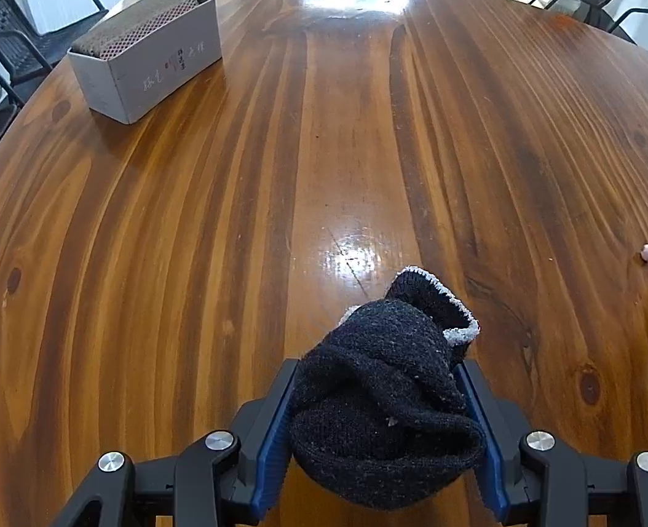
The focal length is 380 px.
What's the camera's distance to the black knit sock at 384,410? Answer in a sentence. The camera's distance to the black knit sock at 384,410 comes out to 8.2 centimeters.
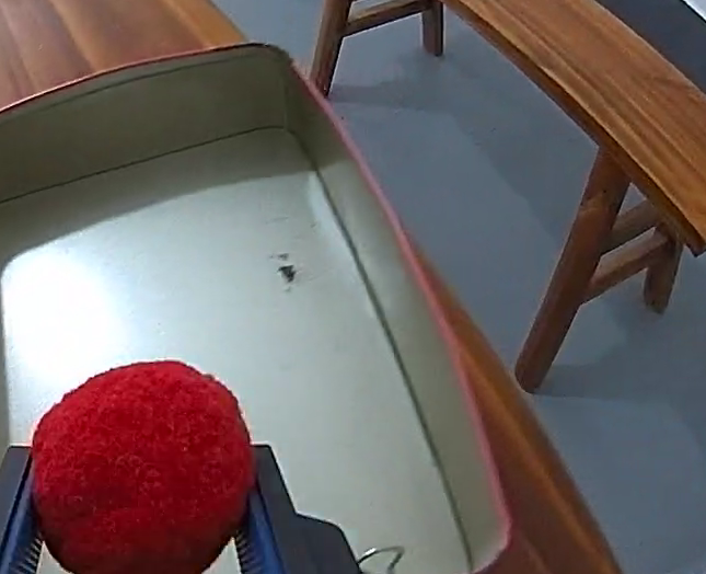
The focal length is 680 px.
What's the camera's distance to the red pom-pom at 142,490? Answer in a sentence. The camera's distance to the red pom-pom at 142,490 comes out to 9.2 centimeters.
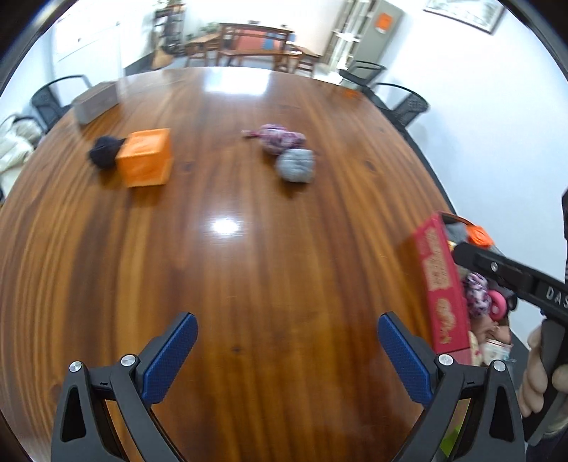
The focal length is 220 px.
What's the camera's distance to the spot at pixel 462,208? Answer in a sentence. The camera's distance to the spot at pixel 462,208 comes out to 129.6 centimeters.
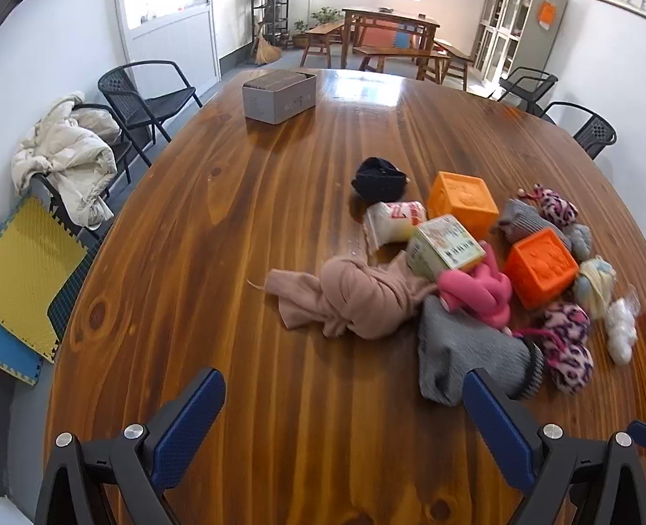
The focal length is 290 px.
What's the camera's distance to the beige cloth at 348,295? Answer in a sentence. The camera's distance to the beige cloth at 348,295 comes out to 20.4 centimeters.
